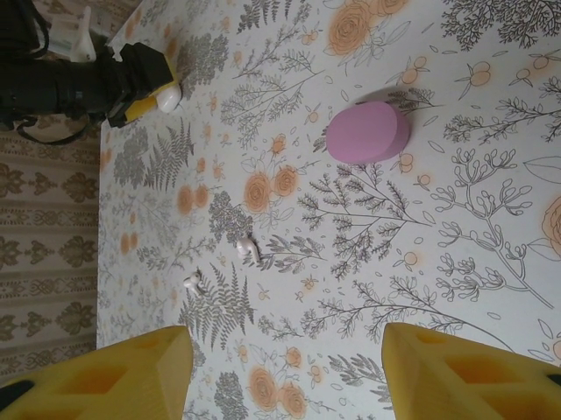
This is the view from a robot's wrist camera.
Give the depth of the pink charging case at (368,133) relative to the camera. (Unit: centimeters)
Estimated at 23.7 centimeters.
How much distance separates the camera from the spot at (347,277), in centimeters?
The camera is 27.2 centimeters from the spot at (347,277).
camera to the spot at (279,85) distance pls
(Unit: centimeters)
The depth is 34.0 centimeters.
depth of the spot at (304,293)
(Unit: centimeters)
Roughly 30.2 centimeters from the viewpoint.
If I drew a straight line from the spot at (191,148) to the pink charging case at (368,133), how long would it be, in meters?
roughly 0.284 meters
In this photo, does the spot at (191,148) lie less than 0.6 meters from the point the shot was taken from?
yes
